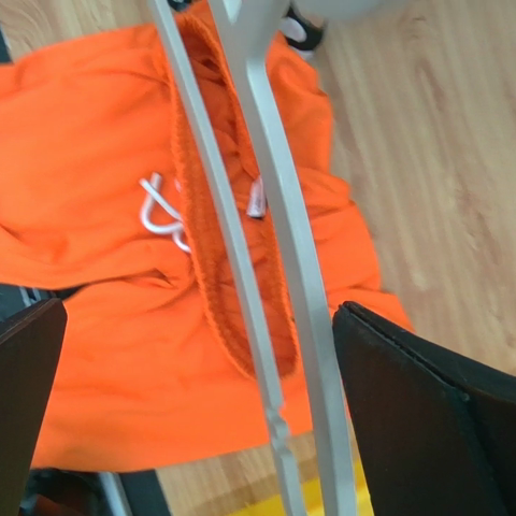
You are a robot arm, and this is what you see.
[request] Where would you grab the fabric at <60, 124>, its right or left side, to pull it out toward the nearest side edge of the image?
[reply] Left.
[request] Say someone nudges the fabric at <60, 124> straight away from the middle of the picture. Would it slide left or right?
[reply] Left.
